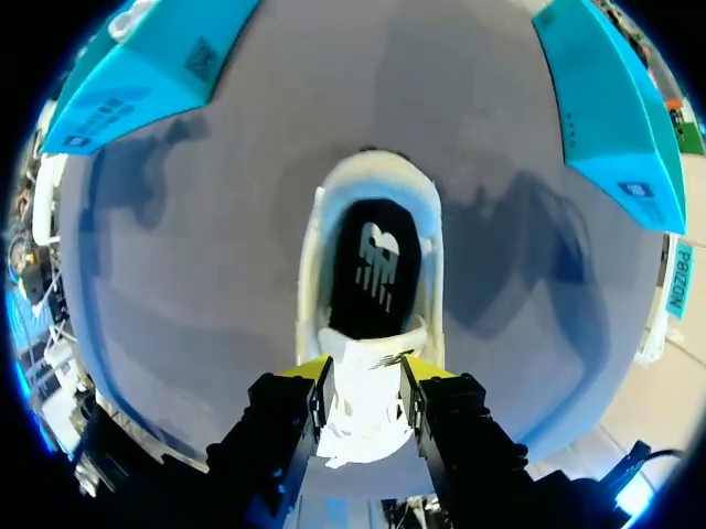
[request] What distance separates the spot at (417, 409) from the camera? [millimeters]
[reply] Approximately 82 mm.
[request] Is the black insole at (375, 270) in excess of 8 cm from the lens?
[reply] yes
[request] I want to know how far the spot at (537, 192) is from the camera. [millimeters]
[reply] 192 mm from the camera.
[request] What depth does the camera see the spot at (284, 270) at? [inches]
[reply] The depth is 7.7 in.
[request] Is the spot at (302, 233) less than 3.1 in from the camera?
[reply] no
